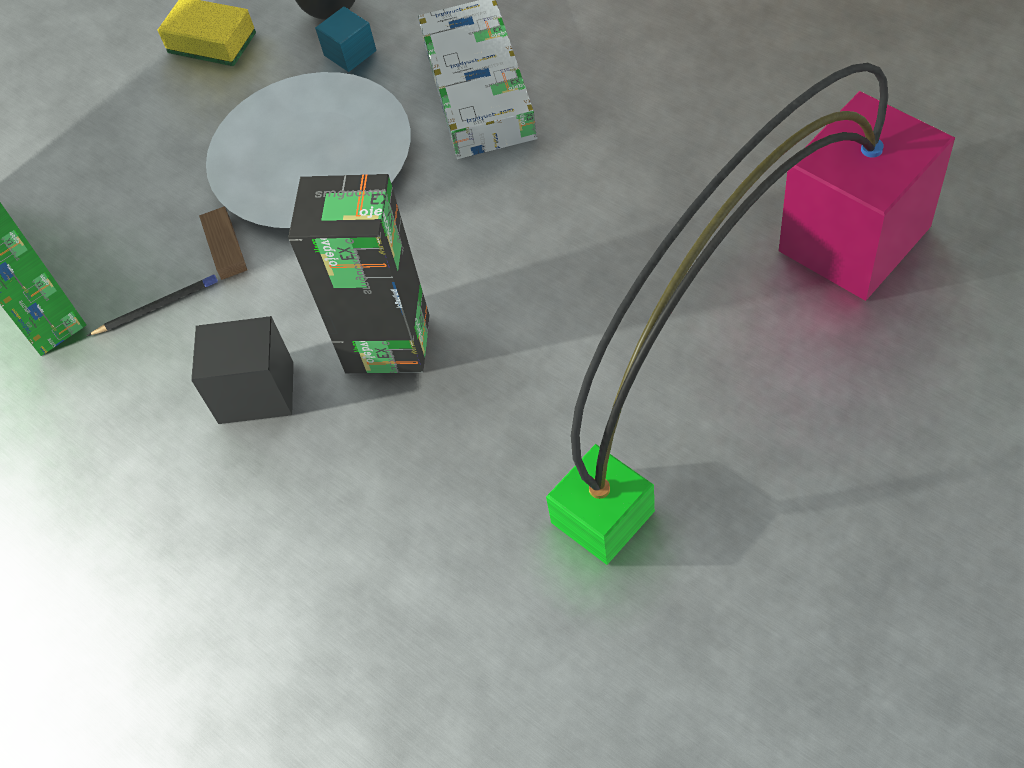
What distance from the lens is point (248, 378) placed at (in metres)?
1.066

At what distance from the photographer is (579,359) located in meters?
1.120

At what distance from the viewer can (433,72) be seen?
129.9 cm

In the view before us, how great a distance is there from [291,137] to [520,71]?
0.253 metres

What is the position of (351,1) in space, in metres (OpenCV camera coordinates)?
(-0.178, -0.424, 1.372)

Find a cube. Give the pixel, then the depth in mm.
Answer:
(346, 39), 1320 mm

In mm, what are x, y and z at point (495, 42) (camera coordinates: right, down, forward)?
(-17, -356, 1292)

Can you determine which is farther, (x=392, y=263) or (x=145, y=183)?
(x=145, y=183)

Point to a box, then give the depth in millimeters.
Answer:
(361, 272), 1006 millimeters

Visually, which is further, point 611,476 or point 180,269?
point 180,269

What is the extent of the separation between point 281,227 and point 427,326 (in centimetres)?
19.3

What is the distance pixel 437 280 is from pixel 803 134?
0.390 metres

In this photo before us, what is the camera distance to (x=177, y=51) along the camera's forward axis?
139.2 cm

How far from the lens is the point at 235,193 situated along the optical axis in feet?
4.128

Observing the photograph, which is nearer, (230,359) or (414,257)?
(230,359)

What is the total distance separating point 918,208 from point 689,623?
0.419 meters

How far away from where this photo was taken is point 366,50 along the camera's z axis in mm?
1352

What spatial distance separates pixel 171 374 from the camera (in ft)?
3.813

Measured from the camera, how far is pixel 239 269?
121.4cm
